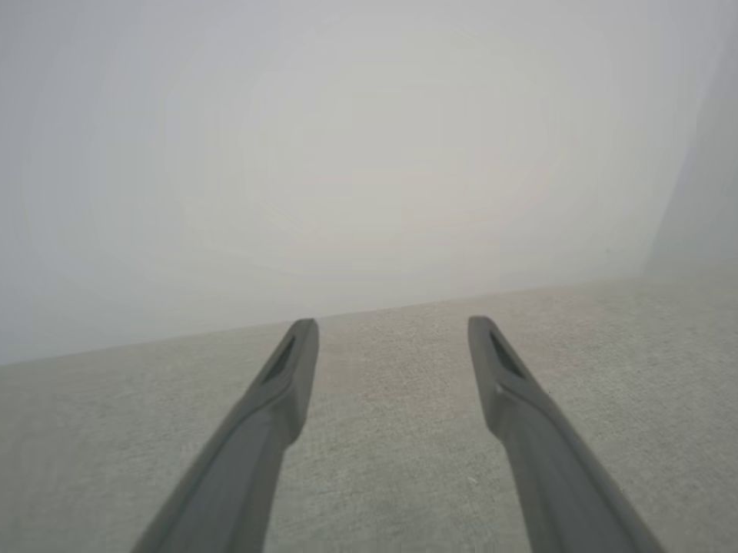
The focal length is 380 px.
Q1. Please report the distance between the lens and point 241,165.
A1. 38 centimetres.

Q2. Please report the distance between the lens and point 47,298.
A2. 39 centimetres.

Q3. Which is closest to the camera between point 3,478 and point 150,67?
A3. Point 3,478.

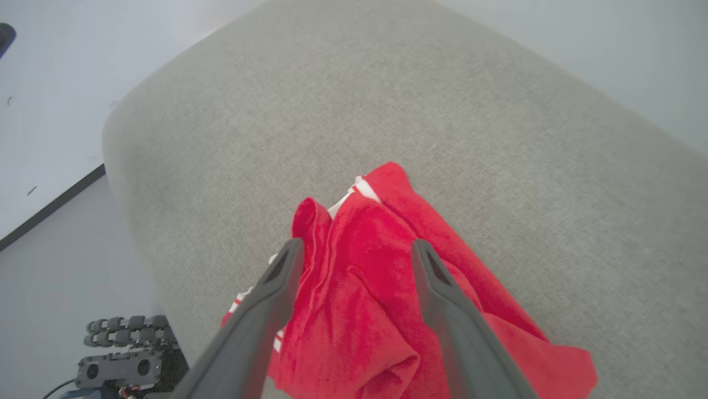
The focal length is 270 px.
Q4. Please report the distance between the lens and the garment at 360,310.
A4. 16 centimetres.

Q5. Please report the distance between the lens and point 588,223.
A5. 21 centimetres.

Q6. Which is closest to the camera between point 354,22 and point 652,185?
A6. Point 652,185.

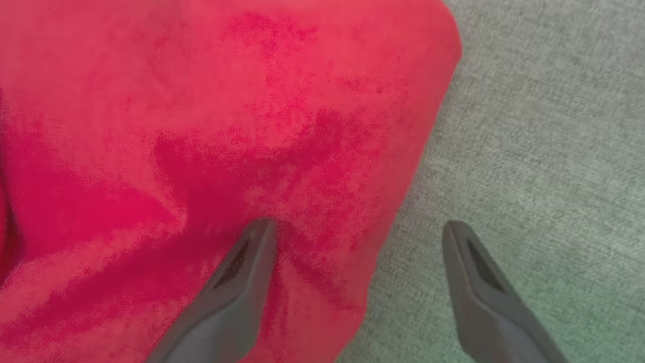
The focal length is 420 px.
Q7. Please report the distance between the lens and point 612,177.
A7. 11 centimetres.

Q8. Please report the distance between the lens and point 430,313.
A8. 11 centimetres.

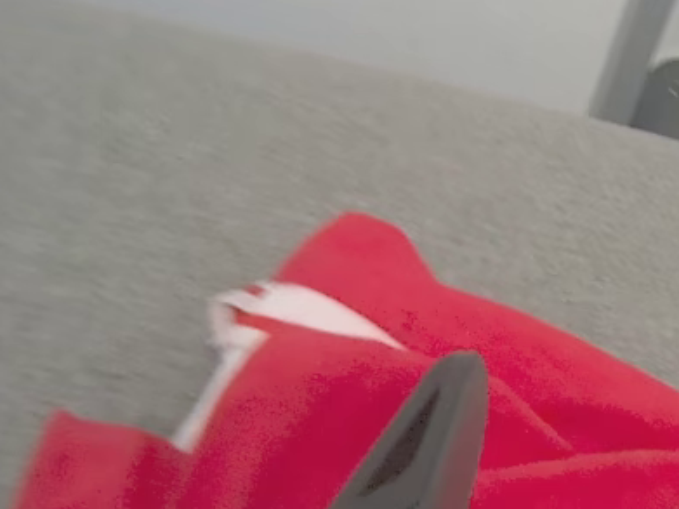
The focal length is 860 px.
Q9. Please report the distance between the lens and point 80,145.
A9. 27 centimetres.

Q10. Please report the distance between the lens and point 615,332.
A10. 24 centimetres.

